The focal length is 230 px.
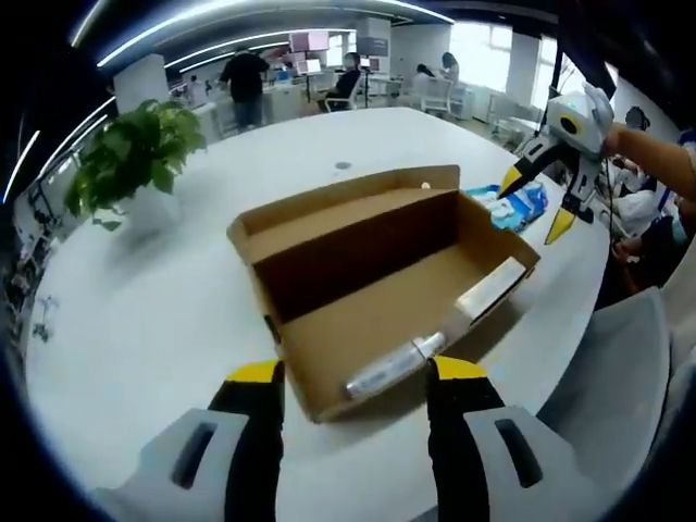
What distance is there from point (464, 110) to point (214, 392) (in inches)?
204.93

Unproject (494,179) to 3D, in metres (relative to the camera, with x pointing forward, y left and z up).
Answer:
(0.513, -0.370, 0.212)

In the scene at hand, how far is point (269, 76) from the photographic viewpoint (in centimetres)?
361.9

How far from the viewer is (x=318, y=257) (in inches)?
9.59

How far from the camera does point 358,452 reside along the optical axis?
0.16m

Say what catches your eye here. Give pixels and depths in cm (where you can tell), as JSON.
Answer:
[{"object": "small tube", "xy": [397, 367], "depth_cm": 19.7}, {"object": "white mesh chair", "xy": [619, 381]}, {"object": "brown cardboard shoe box", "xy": [381, 295], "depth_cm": 28.4}, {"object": "blue soft wipes pack", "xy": [511, 204], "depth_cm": 37.3}, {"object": "potted plant", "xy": [135, 146]}, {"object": "round grommet", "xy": [344, 164], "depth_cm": 52.7}]

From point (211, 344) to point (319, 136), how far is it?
2.251ft

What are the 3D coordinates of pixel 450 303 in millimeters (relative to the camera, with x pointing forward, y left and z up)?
(273, -120, -58)

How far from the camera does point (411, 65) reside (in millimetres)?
3759

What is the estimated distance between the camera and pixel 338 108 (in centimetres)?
217.5

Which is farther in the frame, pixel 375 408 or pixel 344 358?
pixel 344 358

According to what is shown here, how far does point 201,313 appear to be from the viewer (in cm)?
25.8

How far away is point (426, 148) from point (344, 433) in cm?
71.2

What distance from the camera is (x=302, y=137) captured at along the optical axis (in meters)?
0.68

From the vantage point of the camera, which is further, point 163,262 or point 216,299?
point 163,262

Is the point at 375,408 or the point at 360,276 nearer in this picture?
the point at 375,408

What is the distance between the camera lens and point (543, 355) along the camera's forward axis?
0.21 meters

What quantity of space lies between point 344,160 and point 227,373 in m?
0.52
